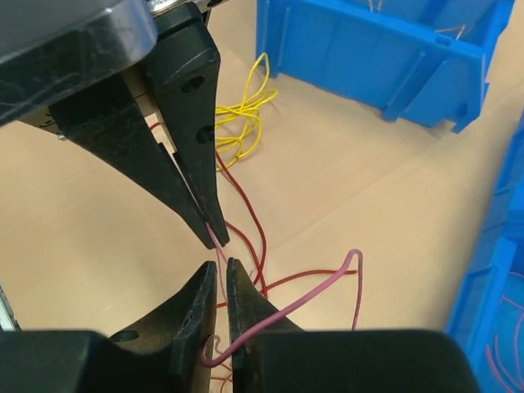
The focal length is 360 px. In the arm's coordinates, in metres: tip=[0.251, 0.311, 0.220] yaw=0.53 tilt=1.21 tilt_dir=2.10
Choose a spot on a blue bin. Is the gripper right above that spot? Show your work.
Blue bin: at (409, 58)
Going straight down, the gripper lands at: (231, 311)
Offset right in the image: about 0.154 m
Offset up in the image: about 0.197 m
Image right, in the arm's axes = (cos(yaw), sin(yaw)) = (cos(0.53), sin(0.53)) = (0.863, 0.506)
Image up, in the arm's axes = (-sin(yaw), cos(yaw)) = (-0.506, 0.863)
Move = offset right * image right + offset up * image up = 0.154 * (0.863, 0.506) + 0.197 * (-0.506, 0.863) = (0.033, 0.248) m
New position = tip + move = (0.251, 0.311) + (0.033, 0.248) = (0.284, 0.559) m
Distance to move = sqrt(0.033^2 + 0.248^2) = 0.250 m
Lined up (within 0.02 m)? 0.250 >= 0.02, so no
